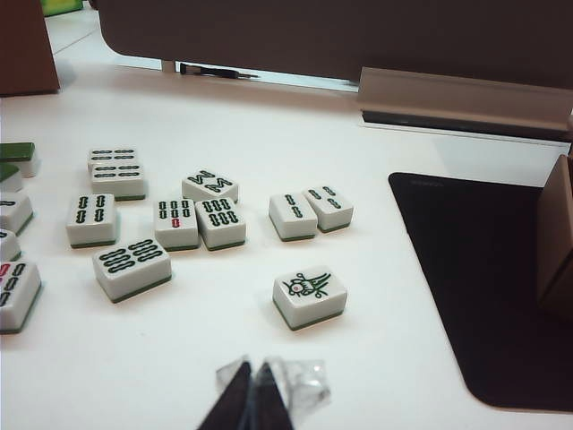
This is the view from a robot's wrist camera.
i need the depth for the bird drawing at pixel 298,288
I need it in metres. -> Maybe 0.277 metres.
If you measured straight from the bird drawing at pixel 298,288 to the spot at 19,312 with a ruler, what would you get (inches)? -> It's about 6.8 inches.
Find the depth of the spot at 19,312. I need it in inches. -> Looks like 9.7 inches.
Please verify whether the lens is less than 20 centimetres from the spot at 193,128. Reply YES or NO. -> NO
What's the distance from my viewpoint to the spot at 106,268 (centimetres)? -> I'd estimate 27.3 centimetres.
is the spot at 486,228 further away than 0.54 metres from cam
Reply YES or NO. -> NO
